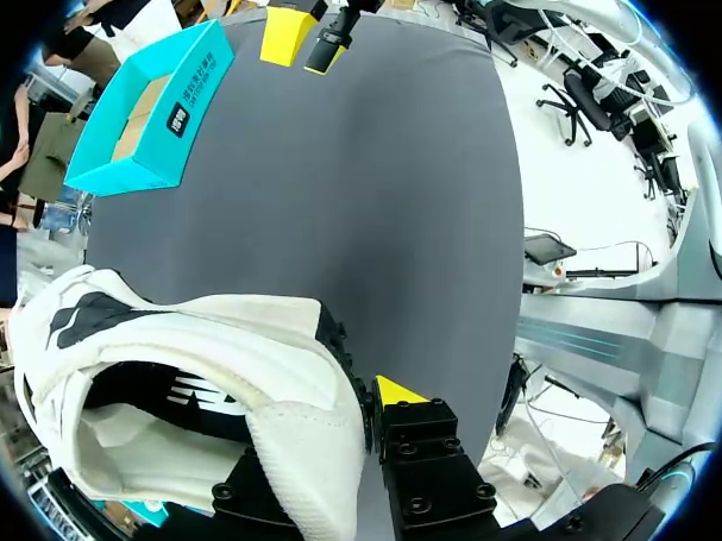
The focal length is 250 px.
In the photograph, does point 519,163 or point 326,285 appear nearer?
point 326,285

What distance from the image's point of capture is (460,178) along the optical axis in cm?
40.6

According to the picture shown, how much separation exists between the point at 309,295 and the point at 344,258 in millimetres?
77

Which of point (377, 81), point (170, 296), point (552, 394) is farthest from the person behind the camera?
point (552, 394)

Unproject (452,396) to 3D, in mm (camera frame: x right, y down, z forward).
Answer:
(166, 224, 390)

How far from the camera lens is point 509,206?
1.355 feet

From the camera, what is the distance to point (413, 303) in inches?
15.33

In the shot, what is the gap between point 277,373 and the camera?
0.231ft

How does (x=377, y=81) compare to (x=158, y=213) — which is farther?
(x=377, y=81)

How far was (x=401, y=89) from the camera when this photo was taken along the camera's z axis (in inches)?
16.04

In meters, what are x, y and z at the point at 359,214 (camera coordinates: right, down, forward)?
(-0.002, -0.088, 0.388)

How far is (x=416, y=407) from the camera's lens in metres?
0.080

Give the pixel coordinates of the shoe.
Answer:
[214,383]

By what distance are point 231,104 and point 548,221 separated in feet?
5.753

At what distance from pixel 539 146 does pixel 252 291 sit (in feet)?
6.538

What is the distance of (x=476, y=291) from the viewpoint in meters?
0.399

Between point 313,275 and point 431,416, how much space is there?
32.3cm

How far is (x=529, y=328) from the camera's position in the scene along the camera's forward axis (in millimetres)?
647
